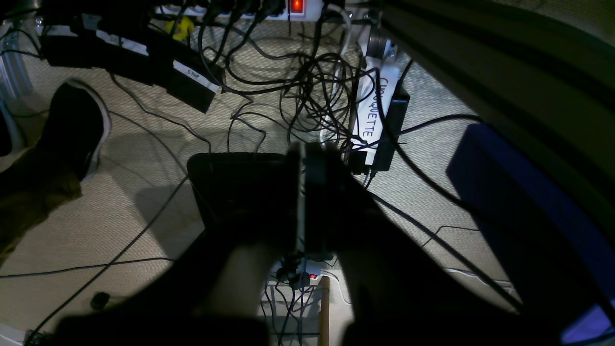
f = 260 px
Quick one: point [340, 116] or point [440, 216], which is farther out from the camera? point [440, 216]
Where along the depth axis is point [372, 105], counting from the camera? approx. 541mm
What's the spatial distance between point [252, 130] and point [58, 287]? approx. 1138mm
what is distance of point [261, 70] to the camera approx. 554mm
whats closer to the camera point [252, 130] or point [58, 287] point [252, 130]
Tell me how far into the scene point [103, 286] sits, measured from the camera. approx. 1029mm
